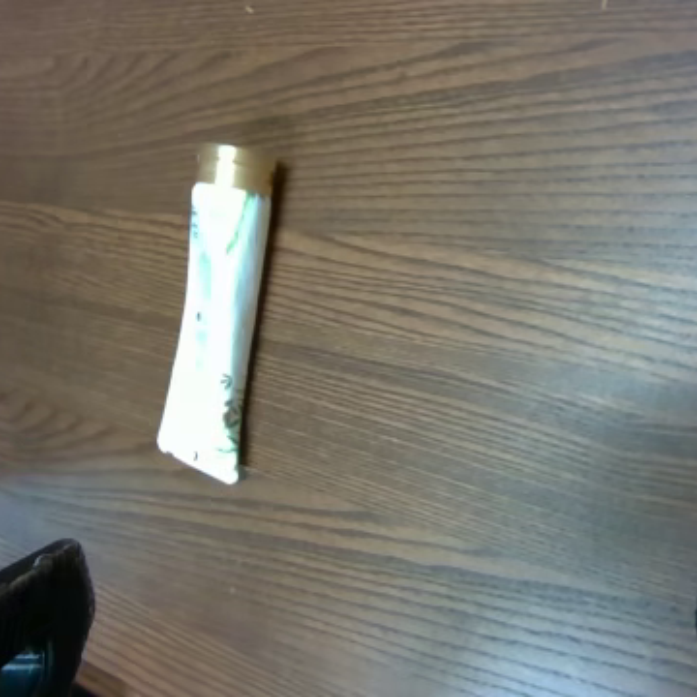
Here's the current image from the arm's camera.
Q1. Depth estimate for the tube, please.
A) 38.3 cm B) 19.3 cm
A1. A

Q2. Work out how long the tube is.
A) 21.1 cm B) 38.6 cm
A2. A

